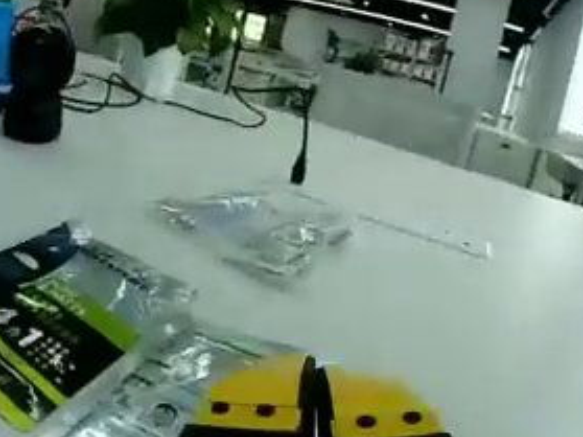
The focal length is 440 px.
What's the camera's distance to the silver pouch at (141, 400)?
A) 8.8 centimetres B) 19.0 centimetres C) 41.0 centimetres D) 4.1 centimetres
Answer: B
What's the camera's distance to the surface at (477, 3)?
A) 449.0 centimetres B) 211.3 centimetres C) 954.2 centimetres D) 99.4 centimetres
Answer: A
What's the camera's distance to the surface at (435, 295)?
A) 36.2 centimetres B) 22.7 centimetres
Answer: A
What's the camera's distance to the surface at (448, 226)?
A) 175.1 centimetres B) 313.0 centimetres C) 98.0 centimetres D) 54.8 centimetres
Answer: D
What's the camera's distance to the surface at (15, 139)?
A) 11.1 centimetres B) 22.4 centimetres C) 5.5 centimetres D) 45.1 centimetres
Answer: D
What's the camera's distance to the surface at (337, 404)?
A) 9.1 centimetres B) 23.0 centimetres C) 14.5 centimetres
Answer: A
